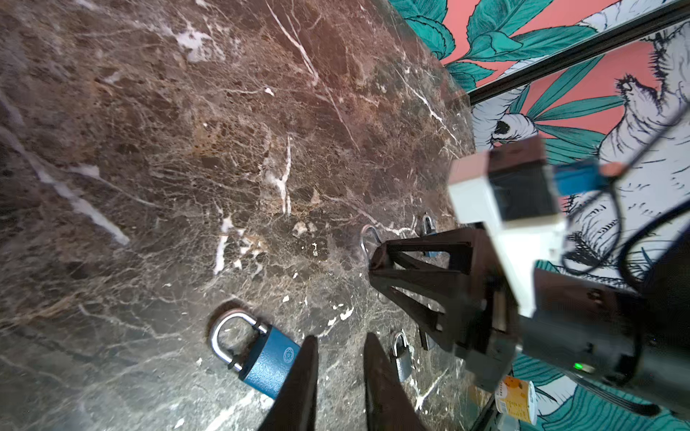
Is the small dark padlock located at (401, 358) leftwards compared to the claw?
no
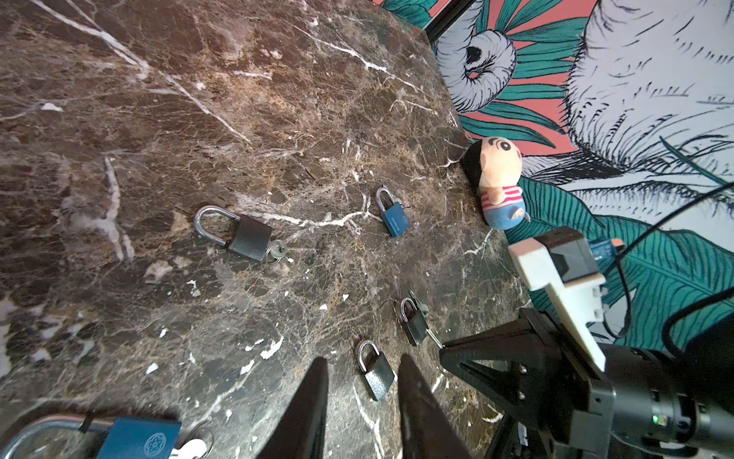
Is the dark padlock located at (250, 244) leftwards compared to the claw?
yes
